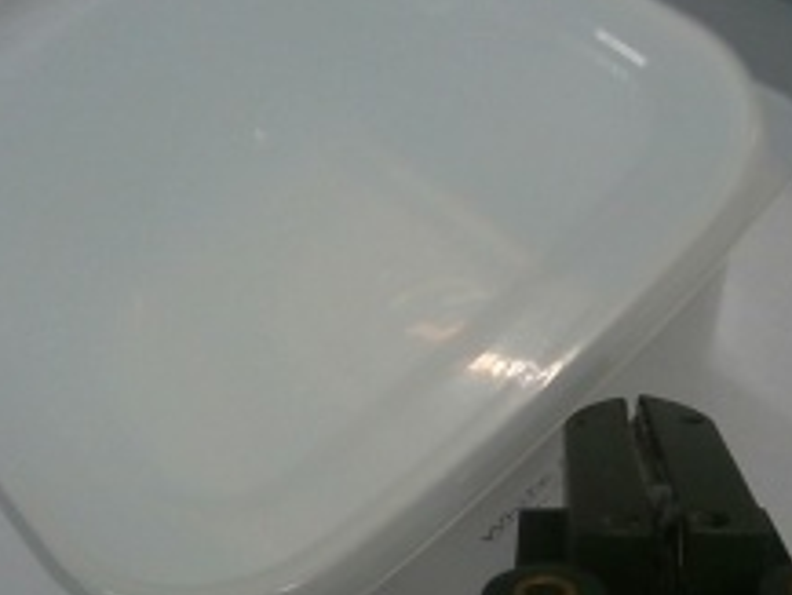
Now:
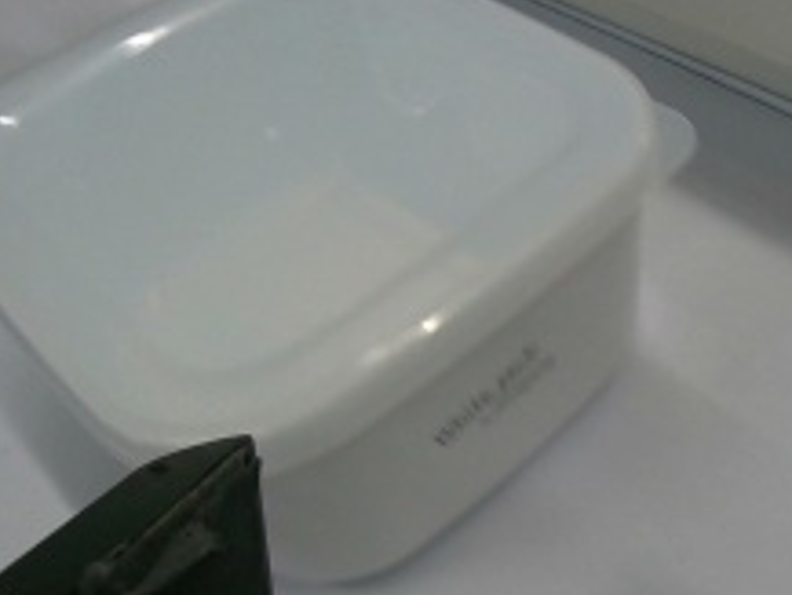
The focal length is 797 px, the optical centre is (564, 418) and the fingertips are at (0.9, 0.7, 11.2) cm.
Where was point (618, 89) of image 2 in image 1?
[715, 72]
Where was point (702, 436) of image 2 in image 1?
[790, 478]
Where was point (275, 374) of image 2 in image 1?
[299, 495]
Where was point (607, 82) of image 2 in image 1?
[701, 62]
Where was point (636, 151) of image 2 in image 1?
[743, 160]
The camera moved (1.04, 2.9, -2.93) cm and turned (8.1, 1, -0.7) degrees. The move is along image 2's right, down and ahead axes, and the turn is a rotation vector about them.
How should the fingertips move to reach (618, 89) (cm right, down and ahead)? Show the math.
Match in image 1: (715, 72)
Lens distortion: small
Corrected for the turn = (715, 72) rotated by (-8.1, -1, 0.7) degrees = (697, 201)
Disparity in y = 201 - 89 = 112 px
Pixels from centre = 201 - 418 = -217 px
Depth = (focal length × move down - pixels from centre × move ahead) / disparity = (797 × 2.9 - (-217) × (-2.93)) / 112 = (2311.3 - 635.81) / 112 = 1675.49 / 112 = 15.0 cm
Right of the camera = (x - centre x) × depth / focal length = (618 - 564) × 15.0 / 797 = 1.0 cm
Down from the camera = (y - centre y) × depth / focal length = (89 - 418) × 15.0 / 797 = -6.2 cm
From the fingertips = (right, down, depth) - fingertips = (1.0, -6.2, 15.0) - (0.9, 0.7, 11.2) = (0.1, -6.9, 3.8) cm
If I closed now, would that point be between the fingertips? no
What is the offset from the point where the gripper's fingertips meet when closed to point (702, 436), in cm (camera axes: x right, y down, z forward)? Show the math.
Match in image 1: (790, 478)
Lens distortion: small
Corrected for the turn = (790, 478) rotated by (-8.1, -1, 0.7) degrees = (778, 595)
Disparity in y = 595 - 436 = 159 px
Pixels from centre = 595 - 418 = 177 px
Depth = (focal length × move down - pixels from centre × move ahead) / disparity = (797 × 2.9 - 177 × (-2.93)) / 159 = (2311.3 - (-518.61)) / 159 = 2829.91 / 159 = 17.8 cm
Right of the camera = (x - centre x) × depth / focal length = (702 - 564) × 17.8 / 797 = 3.1 cm
Down from the camera = (y - centre y) × depth / focal length = (436 - 418) × 17.8 / 797 = 0.4 cm
From the fingertips = (right, down, depth) - fingertips = (3.1, 0.4, 17.8) - (0.9, 0.7, 11.2) = (2.2, -0.3, 6.6) cm
If I closed now, would that point be between the fingertips? no
